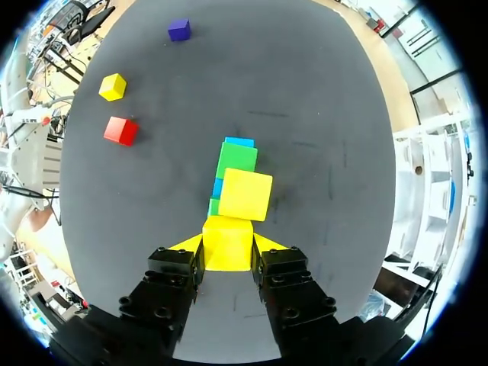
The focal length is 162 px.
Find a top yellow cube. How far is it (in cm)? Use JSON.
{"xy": [244, 194], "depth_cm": 9.8}
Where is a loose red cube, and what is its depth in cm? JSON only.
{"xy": [120, 130], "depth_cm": 14.9}
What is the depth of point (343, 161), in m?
0.19
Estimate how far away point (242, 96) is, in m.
0.19
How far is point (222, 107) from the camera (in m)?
0.19
